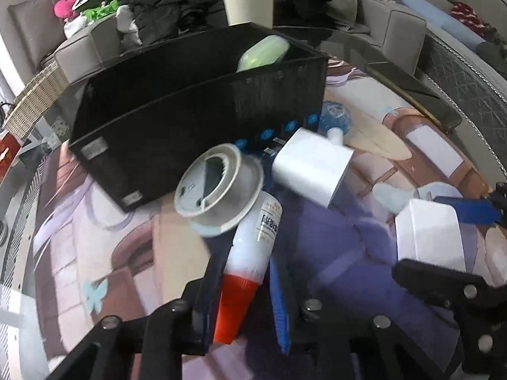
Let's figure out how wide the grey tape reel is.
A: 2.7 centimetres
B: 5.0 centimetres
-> B: 5.0 centimetres
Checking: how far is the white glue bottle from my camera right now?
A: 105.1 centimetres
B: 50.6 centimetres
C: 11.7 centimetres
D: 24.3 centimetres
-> C: 11.7 centimetres
